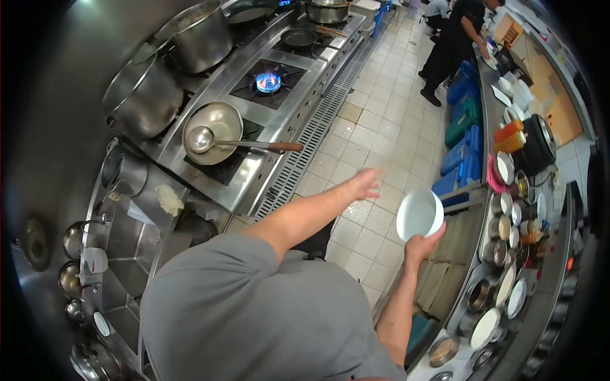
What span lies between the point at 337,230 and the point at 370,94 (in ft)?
5.191

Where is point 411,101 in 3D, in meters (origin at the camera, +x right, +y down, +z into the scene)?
(1.265, -1.061, 1.934)

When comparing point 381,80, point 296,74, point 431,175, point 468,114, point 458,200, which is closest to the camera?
point 296,74

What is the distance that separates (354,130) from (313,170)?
0.580m

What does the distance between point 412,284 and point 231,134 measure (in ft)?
2.885

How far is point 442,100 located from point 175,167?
2873 mm

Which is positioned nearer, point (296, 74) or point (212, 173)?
point (212, 173)

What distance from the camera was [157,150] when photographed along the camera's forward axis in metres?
0.757

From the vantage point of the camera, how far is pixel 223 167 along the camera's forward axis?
799mm

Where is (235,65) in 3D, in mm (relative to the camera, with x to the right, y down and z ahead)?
(-416, -724, 914)

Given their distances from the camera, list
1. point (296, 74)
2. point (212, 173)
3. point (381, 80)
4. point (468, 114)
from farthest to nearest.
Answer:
point (381, 80)
point (468, 114)
point (296, 74)
point (212, 173)

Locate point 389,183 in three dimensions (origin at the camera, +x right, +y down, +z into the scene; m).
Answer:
(0.747, -0.059, 1.659)

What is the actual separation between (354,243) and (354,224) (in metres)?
0.155

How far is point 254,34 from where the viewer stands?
0.917 metres

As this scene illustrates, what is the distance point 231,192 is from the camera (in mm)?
771

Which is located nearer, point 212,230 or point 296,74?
point 296,74

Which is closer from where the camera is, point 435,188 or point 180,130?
point 180,130

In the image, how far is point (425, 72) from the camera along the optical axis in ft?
6.236

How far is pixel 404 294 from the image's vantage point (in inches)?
16.37

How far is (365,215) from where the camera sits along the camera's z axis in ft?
5.229

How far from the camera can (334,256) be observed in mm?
1520

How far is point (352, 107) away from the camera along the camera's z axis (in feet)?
6.214

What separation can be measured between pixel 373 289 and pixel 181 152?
1720mm
